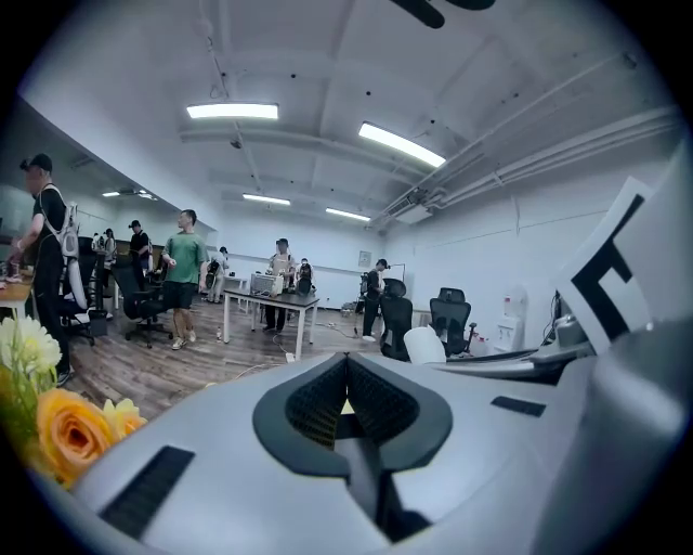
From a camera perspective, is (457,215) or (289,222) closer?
(457,215)

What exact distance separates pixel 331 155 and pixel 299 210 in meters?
2.53

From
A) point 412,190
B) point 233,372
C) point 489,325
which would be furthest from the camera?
point 412,190

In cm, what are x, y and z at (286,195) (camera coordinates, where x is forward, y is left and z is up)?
(409.8, 165.2, 219.5)

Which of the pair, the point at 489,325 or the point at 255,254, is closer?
the point at 489,325

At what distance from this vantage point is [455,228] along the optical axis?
293.6cm

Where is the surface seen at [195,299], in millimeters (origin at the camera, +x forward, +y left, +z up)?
(3521, 4124, -661)

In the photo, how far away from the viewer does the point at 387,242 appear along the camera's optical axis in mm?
5696

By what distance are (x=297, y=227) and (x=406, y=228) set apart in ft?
11.16

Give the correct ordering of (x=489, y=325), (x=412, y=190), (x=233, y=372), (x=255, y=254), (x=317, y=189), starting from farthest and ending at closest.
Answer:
(x=255, y=254) → (x=317, y=189) → (x=412, y=190) → (x=489, y=325) → (x=233, y=372)

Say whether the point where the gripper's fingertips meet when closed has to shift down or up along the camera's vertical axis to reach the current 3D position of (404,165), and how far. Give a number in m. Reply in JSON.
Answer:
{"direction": "up", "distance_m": 2.117}

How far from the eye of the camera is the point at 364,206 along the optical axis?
168.67 inches

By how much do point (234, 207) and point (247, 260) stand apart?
1.80m

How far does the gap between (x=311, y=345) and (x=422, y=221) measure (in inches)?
152.59

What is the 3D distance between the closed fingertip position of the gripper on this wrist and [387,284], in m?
1.54

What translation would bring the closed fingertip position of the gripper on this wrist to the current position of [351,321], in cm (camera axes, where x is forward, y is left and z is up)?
(426.0, -12.0, -119.8)

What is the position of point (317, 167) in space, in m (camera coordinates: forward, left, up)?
(3.064, 0.606, 2.276)

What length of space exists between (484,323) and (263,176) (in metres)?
5.50

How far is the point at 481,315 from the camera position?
218.7 cm

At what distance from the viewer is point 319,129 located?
212.9 centimetres

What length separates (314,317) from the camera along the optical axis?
2.53 m

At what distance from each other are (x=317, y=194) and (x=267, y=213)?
76.61 inches

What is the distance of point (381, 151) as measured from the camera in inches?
101.59

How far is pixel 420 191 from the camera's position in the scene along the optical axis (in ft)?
9.90

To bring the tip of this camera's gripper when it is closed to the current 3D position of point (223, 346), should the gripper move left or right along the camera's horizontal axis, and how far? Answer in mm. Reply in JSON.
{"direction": "left", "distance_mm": 1623}

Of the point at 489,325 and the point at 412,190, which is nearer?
the point at 489,325

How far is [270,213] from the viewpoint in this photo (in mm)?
4782
